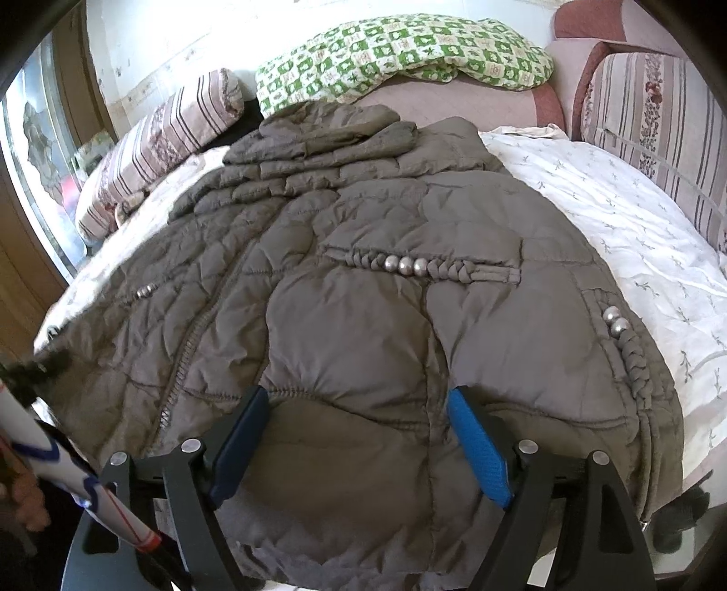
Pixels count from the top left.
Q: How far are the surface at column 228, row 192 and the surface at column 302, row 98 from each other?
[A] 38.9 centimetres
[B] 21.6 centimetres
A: A
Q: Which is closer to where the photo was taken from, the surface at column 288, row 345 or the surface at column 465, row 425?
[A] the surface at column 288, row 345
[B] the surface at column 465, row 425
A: B
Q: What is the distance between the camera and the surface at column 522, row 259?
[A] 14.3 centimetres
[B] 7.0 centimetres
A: A
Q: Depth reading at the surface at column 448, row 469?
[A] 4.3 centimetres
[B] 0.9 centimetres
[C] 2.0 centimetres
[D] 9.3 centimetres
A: D
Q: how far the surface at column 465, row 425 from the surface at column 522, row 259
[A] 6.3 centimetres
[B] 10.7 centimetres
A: B
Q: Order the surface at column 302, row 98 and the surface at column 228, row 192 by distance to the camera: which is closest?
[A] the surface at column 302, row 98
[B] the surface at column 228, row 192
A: B
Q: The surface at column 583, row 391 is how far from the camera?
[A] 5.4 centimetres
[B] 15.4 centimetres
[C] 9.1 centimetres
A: C
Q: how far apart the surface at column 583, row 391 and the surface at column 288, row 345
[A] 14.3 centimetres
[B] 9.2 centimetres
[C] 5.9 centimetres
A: A
